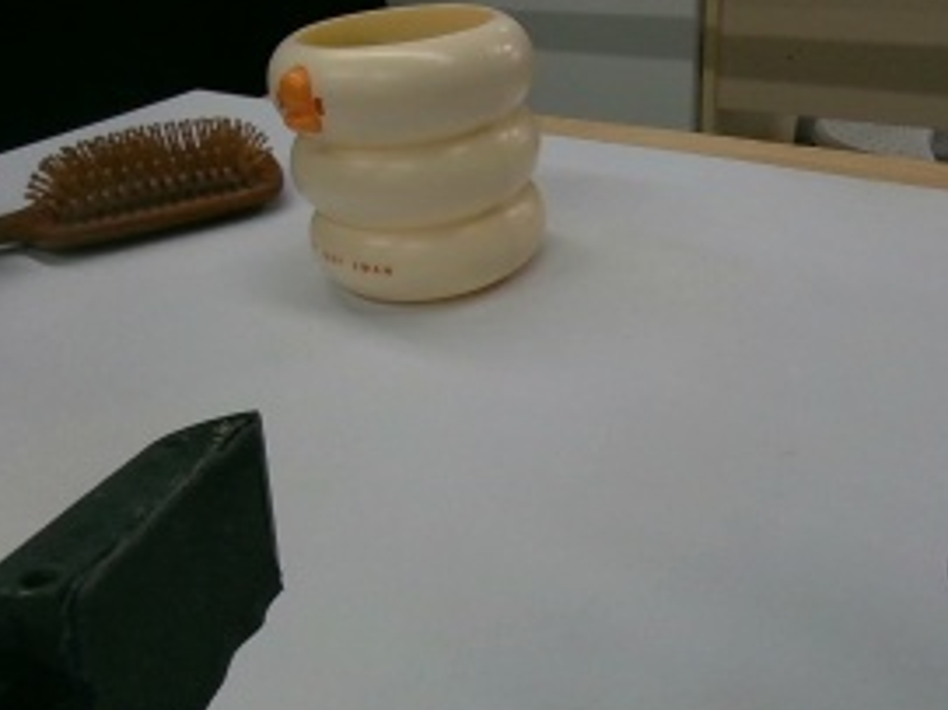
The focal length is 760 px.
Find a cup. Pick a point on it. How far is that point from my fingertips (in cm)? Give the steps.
Where the fingertips would meet: pixel (603, 438), depth ~ 11.2 cm
Cup: pixel (411, 148), depth ~ 27.8 cm
Ahead = object depth - fingertip depth = 27.8 - 11.2 = 16.6 cm
Right of the fingertips ~ -5.7 cm
Down from the fingertips ~ -9.6 cm
Distance = sqrt(ahead**2 + right**2 + down**2) = sqrt(16.6**2 + (-5.7)**2 + (-9.6)**2) = 20.0 cm
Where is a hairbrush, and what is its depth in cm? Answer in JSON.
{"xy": [134, 176], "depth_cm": 39.5}
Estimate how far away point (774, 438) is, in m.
0.233
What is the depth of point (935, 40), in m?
1.216
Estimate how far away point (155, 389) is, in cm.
28.0
